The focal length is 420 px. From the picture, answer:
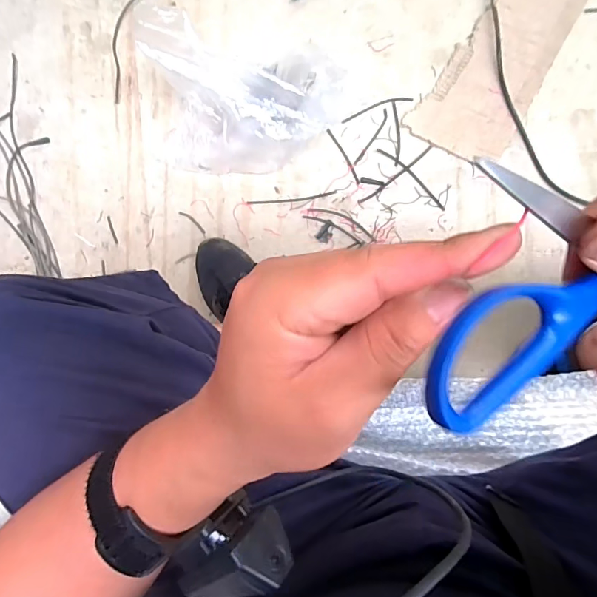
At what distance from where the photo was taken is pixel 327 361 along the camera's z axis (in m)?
0.144

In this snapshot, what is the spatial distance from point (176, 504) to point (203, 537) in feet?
0.128

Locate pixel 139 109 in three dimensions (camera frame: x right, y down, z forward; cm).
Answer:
(-28.1, -33.3, 72.8)

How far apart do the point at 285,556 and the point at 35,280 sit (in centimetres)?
24.8

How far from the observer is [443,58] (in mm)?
660

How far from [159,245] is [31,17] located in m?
0.476

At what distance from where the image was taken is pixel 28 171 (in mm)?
762

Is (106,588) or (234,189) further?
(234,189)

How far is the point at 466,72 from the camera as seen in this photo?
655 millimetres

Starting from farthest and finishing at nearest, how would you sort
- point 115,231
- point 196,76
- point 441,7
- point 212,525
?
point 115,231
point 441,7
point 196,76
point 212,525

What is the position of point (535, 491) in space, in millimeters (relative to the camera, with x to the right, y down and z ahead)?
(195, 159, 363)

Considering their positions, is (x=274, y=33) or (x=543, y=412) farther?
(x=274, y=33)

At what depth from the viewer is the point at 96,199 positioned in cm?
75.1

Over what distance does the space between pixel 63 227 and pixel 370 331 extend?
78.6 centimetres

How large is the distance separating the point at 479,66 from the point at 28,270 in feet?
2.795

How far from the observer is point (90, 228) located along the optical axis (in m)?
0.759

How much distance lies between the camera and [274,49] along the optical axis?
69.0 centimetres

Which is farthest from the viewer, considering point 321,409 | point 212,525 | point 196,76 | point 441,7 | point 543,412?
point 441,7

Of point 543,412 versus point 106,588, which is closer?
point 106,588

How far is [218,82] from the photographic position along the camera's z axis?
22.30 inches

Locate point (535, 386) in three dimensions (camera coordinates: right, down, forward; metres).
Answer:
(0.280, 0.103, 0.514)

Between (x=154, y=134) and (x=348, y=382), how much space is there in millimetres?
720

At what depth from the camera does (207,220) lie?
28.70 inches
